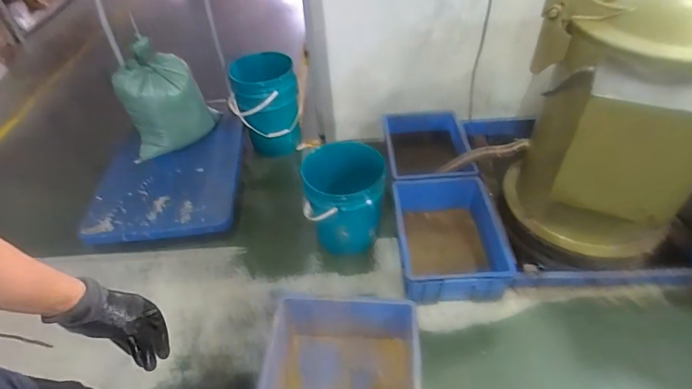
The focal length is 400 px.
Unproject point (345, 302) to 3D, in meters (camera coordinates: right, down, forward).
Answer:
(-0.003, 0.327, 1.222)

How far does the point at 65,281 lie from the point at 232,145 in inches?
53.66

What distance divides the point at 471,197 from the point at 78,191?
197.3cm

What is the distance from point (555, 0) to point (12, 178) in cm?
247.4

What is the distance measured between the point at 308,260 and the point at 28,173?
5.202 ft

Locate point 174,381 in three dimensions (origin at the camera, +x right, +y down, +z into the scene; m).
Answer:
(-0.540, 0.591, 1.276)

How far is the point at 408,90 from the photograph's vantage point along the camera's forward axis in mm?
1948

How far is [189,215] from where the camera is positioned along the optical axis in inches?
60.84

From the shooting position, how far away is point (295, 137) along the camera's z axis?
2.146 m

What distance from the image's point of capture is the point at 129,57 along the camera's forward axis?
1570 millimetres

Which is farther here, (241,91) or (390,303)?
(241,91)

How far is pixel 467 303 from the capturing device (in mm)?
1403

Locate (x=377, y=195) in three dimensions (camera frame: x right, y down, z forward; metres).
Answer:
(0.108, 0.003, 1.366)

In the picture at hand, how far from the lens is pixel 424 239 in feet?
5.877

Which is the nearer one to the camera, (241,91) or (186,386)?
(186,386)

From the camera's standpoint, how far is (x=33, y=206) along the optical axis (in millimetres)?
2041

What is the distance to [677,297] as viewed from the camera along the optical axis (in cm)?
138.0

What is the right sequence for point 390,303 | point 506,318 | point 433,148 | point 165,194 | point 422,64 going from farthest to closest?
point 433,148 → point 422,64 → point 165,194 → point 506,318 → point 390,303

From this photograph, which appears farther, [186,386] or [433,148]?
[433,148]

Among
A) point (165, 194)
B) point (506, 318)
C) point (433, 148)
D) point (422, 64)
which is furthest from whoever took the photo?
point (433, 148)

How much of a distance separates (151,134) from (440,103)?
1.295 metres

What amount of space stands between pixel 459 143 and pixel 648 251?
0.921 meters

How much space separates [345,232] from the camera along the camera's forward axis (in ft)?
4.912
